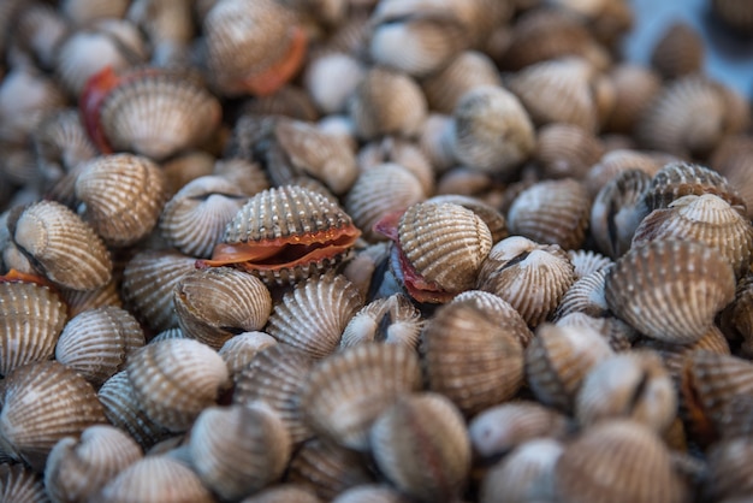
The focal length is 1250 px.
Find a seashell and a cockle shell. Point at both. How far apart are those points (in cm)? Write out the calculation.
Seashell: at (285, 235), depth ≈ 32.8 cm
Cockle shell: at (670, 289), depth ≈ 29.2 cm
Offset in the image plane ≈ 9.3 cm
Depth offset = 32.8 - 29.2 = 3.6 cm
Straight-line distance = √(offset in the image plane² + depth offset²) = √(9.3² + 3.6²) = 10.0 cm
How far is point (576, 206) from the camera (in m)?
0.356
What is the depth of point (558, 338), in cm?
28.4
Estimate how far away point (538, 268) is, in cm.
32.0
